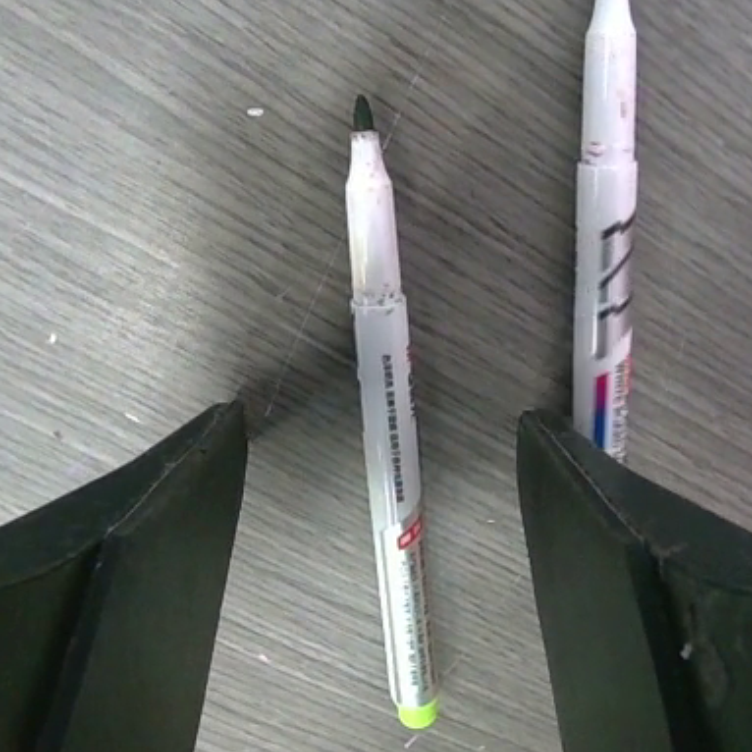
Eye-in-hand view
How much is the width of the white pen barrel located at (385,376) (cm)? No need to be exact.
I'd say 1 centimetre.
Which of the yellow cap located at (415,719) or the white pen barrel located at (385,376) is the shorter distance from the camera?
The white pen barrel, by the look of it.
